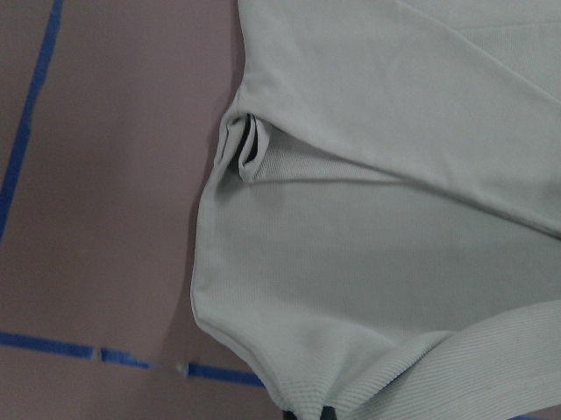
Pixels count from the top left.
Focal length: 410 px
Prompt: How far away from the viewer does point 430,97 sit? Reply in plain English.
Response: The estimated depth of point 430,97 from the camera is 40.2 cm.

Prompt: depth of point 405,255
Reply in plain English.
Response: The distance between the lens and point 405,255 is 38.7 cm.

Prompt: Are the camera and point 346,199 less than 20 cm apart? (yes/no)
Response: No

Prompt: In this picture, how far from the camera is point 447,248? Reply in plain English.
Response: The scene depth at point 447,248 is 39.6 cm.

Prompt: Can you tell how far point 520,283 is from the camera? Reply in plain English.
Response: The distance between the lens and point 520,283 is 41.1 cm.

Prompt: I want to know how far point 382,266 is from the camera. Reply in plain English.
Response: Measured from the camera, point 382,266 is 38.2 cm away.

